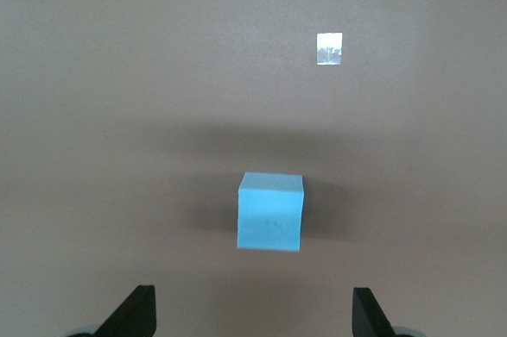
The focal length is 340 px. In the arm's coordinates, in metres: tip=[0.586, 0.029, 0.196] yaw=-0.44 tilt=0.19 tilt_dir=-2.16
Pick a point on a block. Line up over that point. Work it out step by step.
Block: pixel (269, 213)
Spot straight below the gripper: (269, 195)
Gap right in the image ≈ 0.000 m
Gap up in the image ≈ -0.017 m
Image right, in the arm's axes = (cos(yaw), sin(yaw)) = (cos(-0.44), sin(-0.44)) = (0.905, -0.426)
Image up, in the arm's axes = (-sin(yaw), cos(yaw)) = (0.426, 0.905)
Move = gap right × image right + gap up × image up = 0.000 × (0.905, -0.426) + (-0.017) × (0.426, 0.905) = (-0.007, -0.015) m
Target = tip + move = (0.586, 0.029) + (-0.007, -0.015) = (0.579, 0.014) m
Distance to move = √((-0.007)² + (-0.015)²) = 0.017 m
Lined up already (within 0.02 m)? 0.017 < 0.02, so yes
